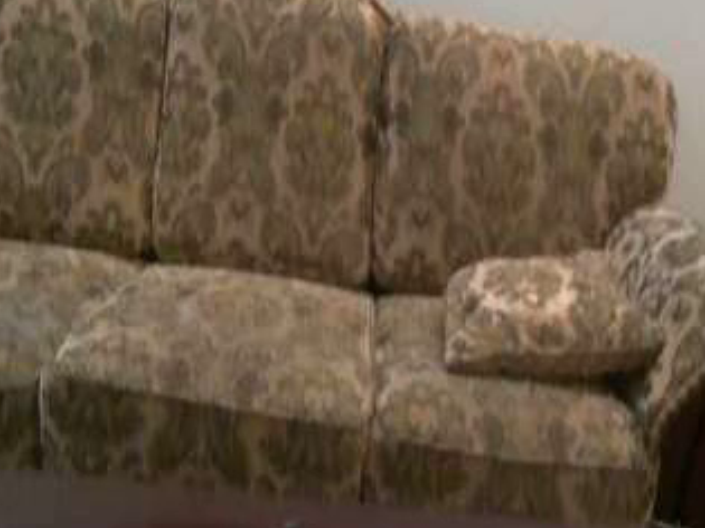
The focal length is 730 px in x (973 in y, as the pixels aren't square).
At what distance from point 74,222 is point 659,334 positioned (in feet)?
4.447

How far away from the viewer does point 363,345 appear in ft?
5.041

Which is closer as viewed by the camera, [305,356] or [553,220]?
[305,356]

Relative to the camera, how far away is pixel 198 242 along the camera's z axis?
1838mm

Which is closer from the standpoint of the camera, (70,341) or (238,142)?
(70,341)

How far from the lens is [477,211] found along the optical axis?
5.906 ft

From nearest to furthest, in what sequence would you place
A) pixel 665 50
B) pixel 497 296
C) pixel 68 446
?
pixel 68 446 → pixel 497 296 → pixel 665 50

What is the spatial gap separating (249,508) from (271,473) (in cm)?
36.7

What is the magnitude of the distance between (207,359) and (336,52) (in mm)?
759

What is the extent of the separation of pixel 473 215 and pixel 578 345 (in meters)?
0.486

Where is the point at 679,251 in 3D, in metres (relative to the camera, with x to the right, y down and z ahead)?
(0.713, -0.022, 1.514)

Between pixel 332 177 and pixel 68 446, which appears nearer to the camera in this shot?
pixel 68 446

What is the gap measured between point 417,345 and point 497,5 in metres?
0.927

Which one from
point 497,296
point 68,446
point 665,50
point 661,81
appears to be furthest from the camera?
point 665,50

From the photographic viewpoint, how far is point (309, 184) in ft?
6.022

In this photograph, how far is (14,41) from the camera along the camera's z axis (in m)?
1.832

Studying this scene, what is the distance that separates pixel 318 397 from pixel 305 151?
66.6cm

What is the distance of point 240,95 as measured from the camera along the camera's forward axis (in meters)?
1.836

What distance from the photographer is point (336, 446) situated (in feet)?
4.159

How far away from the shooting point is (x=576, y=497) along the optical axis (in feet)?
4.129

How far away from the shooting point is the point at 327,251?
183.8cm

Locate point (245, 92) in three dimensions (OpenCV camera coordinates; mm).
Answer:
(-255, -314, 1835)

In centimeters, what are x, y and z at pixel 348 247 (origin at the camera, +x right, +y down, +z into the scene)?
(-0.5, -3.2, 184.1)
